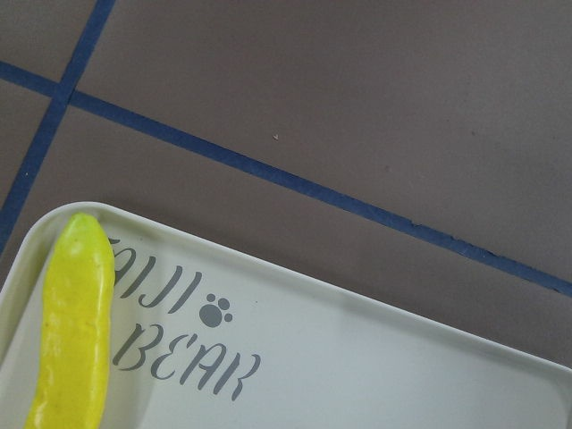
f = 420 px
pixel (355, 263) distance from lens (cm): 27.2
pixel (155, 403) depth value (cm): 24.0
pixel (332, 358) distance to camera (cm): 26.2
